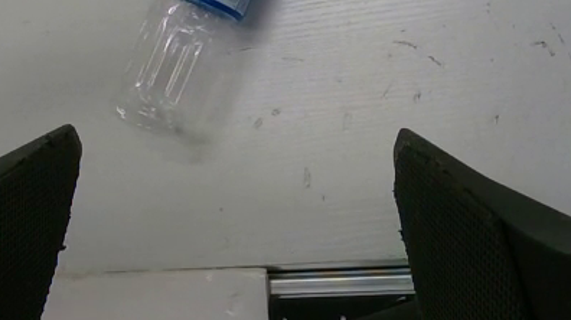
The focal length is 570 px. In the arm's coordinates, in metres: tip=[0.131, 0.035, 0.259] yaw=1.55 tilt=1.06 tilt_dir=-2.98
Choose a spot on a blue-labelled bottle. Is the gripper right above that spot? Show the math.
Blue-labelled bottle: pixel (176, 84)
Where the gripper would land: (360, 151)
Error right in the image ≈ -0.139 m
Error up in the image ≈ 0.050 m
Image right, in the arm's axes = (cos(yaw), sin(yaw)) = (cos(1.55), sin(1.55)) = (0.021, 1.000)
Image up, in the arm's axes = (-sin(yaw), cos(yaw)) = (-1.000, 0.021)
Move = error right * image right + error up * image up = -0.139 * (0.021, 1.000) + 0.050 * (-1.000, 0.021) = (-0.053, -0.138) m
Target = tip + move = (0.131, 0.035) + (-0.053, -0.138) = (0.078, -0.103) m
Distance to move = sqrt((-0.053)^2 + (-0.138)^2) = 0.148 m
Lined up (within 0.02 m)? 0.148 >= 0.02, so no
